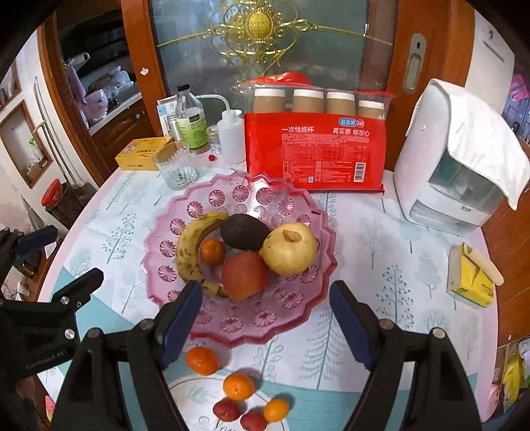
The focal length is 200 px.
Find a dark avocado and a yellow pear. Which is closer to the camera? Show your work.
Dark avocado: at (243, 232), depth: about 29.9 cm
Yellow pear: at (290, 249), depth: about 23.4 cm
Depths: 23.4 < 29.9
Answer: yellow pear
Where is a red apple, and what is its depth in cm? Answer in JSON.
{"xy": [245, 275], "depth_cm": 24.6}
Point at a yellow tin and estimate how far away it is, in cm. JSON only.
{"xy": [142, 153], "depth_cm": 45.4}
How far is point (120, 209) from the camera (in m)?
0.405
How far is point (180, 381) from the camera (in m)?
0.213
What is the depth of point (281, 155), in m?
0.338
